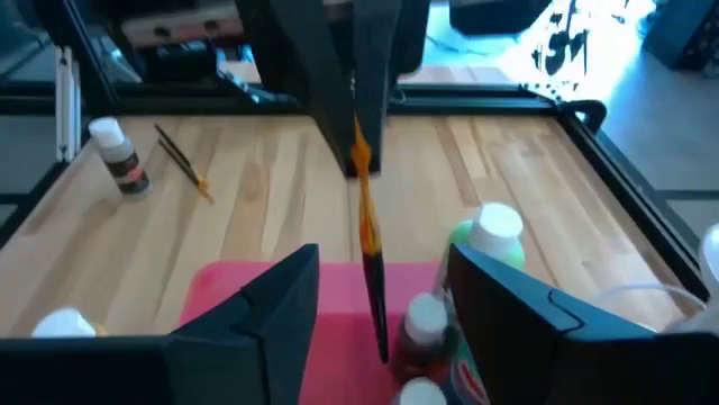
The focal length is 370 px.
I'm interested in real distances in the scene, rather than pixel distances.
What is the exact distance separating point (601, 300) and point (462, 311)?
357 mm

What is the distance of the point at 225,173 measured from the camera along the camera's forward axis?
19.02 inches

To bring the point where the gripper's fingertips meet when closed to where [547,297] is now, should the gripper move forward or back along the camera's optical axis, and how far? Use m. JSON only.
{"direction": "back", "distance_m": 0.039}

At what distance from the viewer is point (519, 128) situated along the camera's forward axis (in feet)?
1.913

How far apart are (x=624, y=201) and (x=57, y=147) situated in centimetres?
75.2

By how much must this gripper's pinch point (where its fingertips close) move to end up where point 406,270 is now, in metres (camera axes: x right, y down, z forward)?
(0.031, 0.042, 0.206)

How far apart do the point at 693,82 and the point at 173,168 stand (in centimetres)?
346.5

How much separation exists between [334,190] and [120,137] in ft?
0.806

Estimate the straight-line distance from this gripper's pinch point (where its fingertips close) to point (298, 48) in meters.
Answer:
0.074

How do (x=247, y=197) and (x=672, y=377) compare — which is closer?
(x=672, y=377)

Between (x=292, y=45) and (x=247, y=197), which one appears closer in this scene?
(x=292, y=45)

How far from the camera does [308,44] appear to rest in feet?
0.386

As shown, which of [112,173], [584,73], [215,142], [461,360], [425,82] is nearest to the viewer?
[461,360]

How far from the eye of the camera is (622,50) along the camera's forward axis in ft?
9.746

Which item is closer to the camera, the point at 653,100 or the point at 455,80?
the point at 455,80

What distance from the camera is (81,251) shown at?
388 mm

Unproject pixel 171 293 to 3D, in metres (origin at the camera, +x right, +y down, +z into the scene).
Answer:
(-0.183, 0.092, 0.357)

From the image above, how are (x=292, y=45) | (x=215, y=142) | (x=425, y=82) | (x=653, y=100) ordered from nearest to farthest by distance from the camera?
(x=292, y=45), (x=215, y=142), (x=425, y=82), (x=653, y=100)

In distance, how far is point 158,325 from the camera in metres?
0.334

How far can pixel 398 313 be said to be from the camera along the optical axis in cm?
34.6

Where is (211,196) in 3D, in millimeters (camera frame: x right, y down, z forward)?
(-181, -4, 453)

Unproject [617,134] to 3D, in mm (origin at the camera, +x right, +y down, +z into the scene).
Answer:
(1517, -381, 2114)

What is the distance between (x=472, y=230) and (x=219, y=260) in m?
0.274

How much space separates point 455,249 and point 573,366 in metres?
0.047

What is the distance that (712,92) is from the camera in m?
2.481

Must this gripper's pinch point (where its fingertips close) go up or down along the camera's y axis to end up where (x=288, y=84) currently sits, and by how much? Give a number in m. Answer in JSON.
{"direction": "up", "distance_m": 0.068}

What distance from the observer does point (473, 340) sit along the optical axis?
0.294 ft
